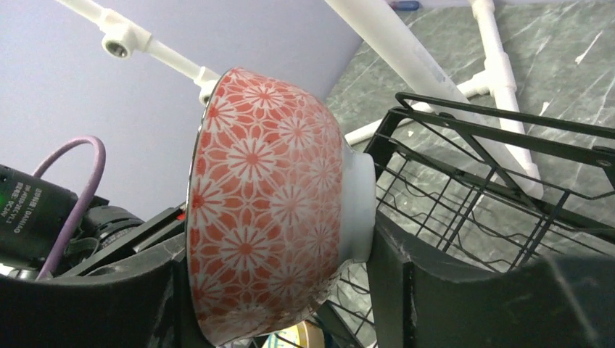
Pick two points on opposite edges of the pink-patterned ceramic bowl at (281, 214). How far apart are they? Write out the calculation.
Physical size ≈ 6.2 cm
Opposite edges: (188, 202), (373, 224)
Apparent size = √((373 - 188)² + (224 - 202)²) = 186 px
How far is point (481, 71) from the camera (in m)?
0.518
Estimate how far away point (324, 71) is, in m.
0.829
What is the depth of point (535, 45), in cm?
46.7
